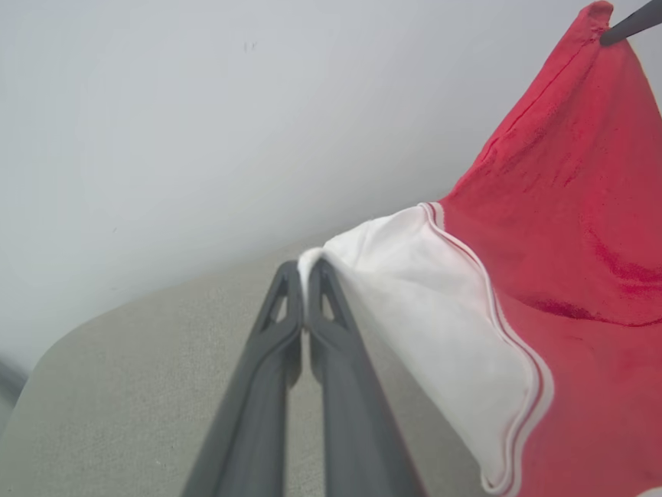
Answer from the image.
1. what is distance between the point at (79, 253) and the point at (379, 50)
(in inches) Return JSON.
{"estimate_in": 23.9}
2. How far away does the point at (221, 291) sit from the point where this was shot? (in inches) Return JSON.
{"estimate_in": 19.5}
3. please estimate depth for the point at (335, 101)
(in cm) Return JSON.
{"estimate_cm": 61.1}
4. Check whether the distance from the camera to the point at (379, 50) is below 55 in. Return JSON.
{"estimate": true}
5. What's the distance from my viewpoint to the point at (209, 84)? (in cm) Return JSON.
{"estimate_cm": 54.6}
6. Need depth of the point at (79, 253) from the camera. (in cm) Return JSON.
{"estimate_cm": 63.6}
